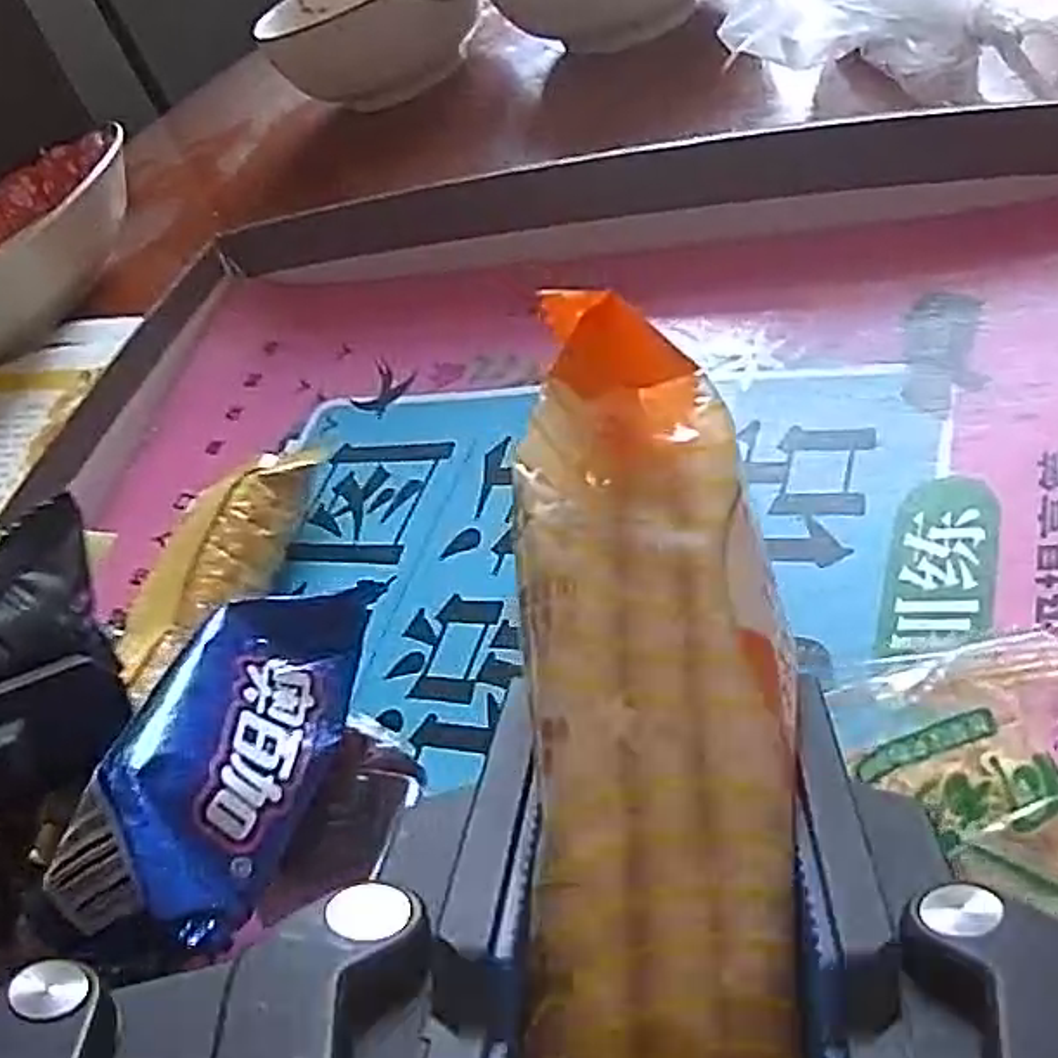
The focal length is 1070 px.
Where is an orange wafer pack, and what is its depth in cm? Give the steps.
Location: (665, 750)
Edges: (539, 825), (793, 807)
Size in pixels = √((793 − 539)² + (825 − 807)²) = 255 px
Real size ≈ 2.3 cm
Distance from the camera = focal length × real size / size in pixels = 1070 × 2.3 / 255 = 9.7 cm
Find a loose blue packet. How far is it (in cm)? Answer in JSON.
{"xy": [241, 750], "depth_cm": 13.6}
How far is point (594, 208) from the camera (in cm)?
27.8
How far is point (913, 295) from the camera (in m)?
0.233
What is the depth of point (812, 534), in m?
0.196
